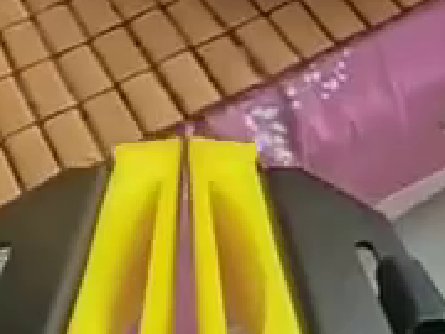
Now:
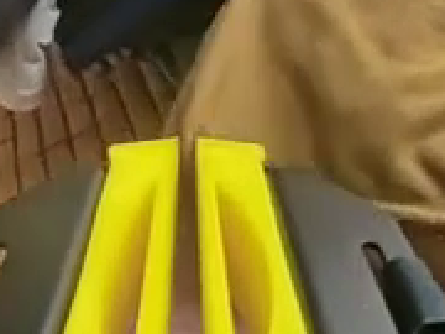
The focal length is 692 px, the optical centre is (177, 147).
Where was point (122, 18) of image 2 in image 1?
out of view
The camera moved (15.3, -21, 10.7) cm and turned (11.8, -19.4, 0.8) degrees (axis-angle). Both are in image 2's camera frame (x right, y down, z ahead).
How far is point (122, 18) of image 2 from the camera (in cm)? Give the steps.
Same point in image 1: out of view, so can't triangulate
Estimated depth: about 44.7 cm
